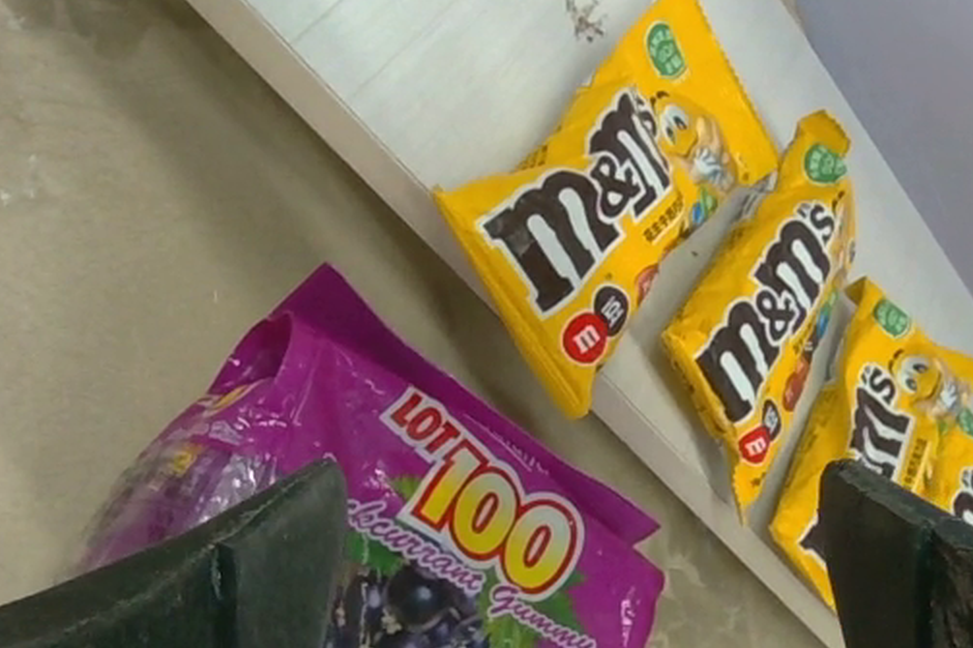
Input: What is the forward (approach-axis) distance from the jaw tips to the purple bag at (494, 614)?
Output: 6 millimetres
Input: The purple bag at (494, 614) is on the left or the right of the end effector?
Output: Left
